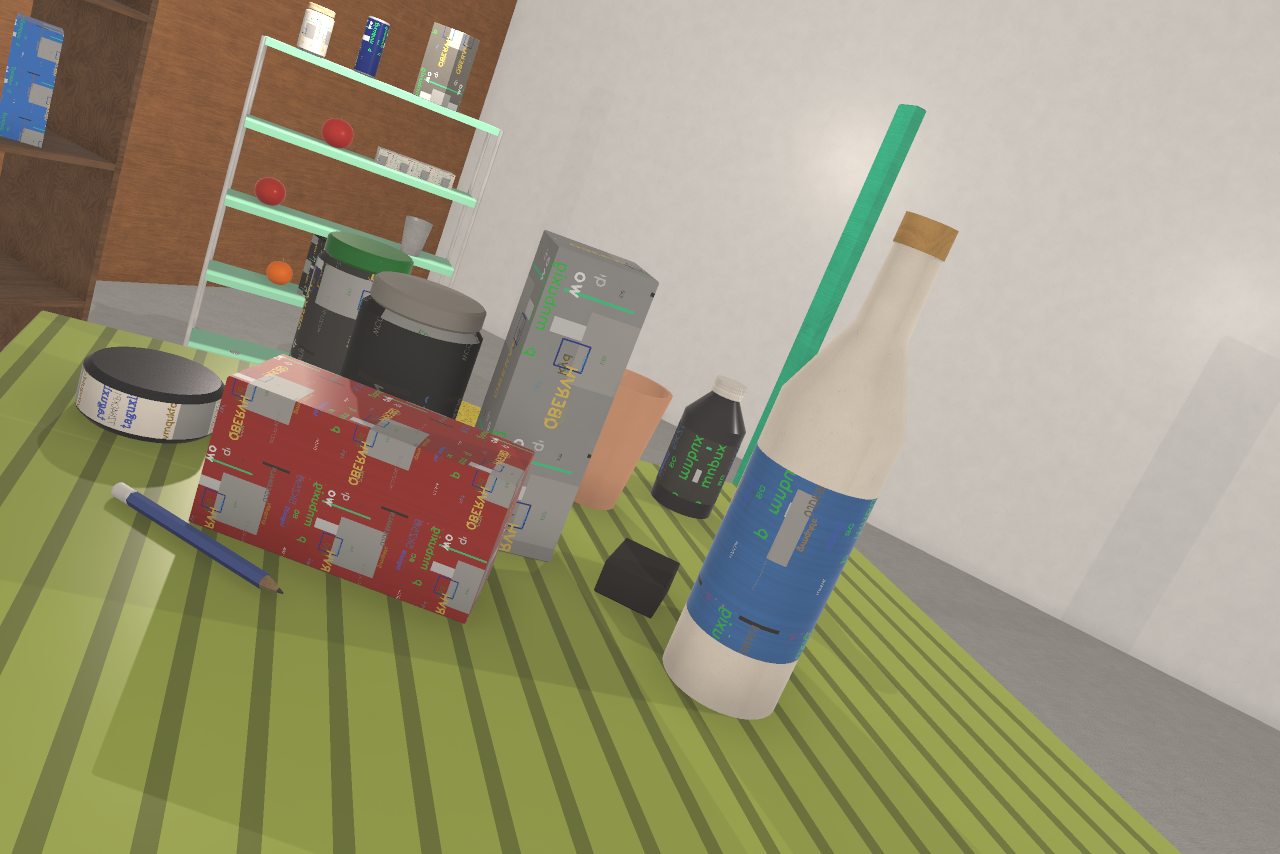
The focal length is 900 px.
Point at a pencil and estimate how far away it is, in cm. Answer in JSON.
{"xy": [195, 537], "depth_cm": 48.1}
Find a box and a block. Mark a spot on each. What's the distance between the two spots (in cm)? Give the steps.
Box: pixel (359, 484), depth ≈ 49.5 cm
Block: pixel (637, 577), depth ≈ 60.4 cm
Gap in the image plane ≈ 16.7 cm
Depth gap = 60.4 - 49.5 = 10.9 cm
Straight-line distance = √(gap in the image plane² + depth gap²) = √(16.7² + 10.9²) = 19.9 cm
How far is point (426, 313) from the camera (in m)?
0.574
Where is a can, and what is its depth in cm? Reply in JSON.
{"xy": [149, 395], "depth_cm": 56.1}
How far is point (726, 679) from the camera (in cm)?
52.4
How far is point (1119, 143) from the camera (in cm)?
337.1
